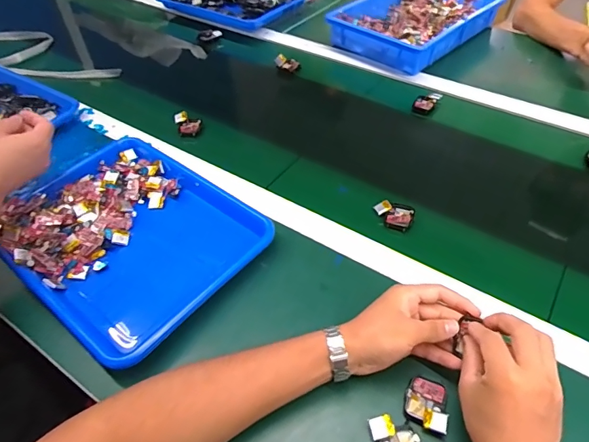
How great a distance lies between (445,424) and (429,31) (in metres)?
0.756

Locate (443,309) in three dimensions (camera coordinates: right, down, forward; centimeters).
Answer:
(15.1, 8.9, 42.8)

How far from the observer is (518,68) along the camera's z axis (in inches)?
34.05

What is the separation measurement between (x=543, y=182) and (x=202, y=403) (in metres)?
1.111

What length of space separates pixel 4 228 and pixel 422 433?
560mm

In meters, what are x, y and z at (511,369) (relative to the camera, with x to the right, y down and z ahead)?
(0.172, 0.117, 0.332)

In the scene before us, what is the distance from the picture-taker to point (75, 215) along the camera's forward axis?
1.908 feet

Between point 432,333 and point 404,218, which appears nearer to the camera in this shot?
point 432,333

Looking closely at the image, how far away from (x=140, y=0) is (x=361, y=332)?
3.810 ft

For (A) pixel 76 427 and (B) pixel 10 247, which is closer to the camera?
(A) pixel 76 427

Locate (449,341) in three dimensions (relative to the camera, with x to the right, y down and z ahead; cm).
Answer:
(15.6, 12.1, 42.4)

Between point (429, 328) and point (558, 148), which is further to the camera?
point (558, 148)

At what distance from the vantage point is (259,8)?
0.981 meters

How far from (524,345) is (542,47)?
78.4 cm

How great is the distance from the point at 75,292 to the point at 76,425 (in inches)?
8.21

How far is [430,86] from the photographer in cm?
83.3

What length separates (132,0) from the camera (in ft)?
3.950

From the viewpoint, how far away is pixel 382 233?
1.921 ft

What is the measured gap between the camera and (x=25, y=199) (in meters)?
0.601

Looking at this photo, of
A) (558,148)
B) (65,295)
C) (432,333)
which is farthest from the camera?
(558,148)

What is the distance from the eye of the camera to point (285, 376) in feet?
1.307

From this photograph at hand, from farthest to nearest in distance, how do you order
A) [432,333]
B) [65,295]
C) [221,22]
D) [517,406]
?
[221,22], [65,295], [432,333], [517,406]

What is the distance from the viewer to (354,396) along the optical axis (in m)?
0.437
